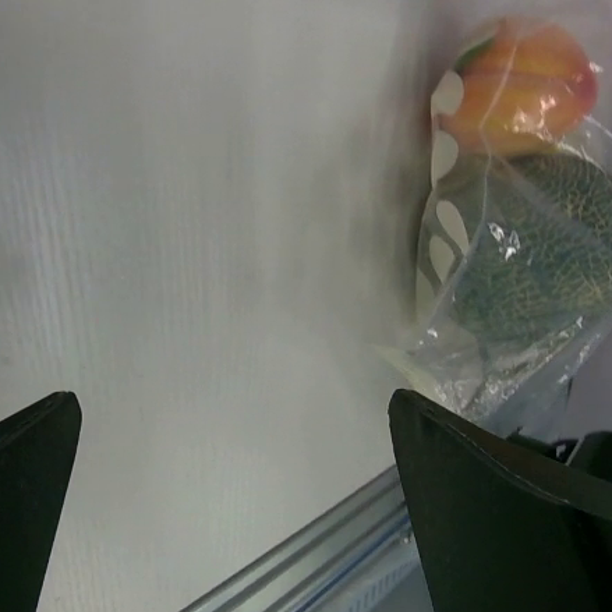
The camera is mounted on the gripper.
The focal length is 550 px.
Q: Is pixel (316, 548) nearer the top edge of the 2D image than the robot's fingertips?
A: No.
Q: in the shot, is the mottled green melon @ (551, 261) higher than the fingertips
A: Yes.
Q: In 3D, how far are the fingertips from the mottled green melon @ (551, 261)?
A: About 24.8 centimeters.
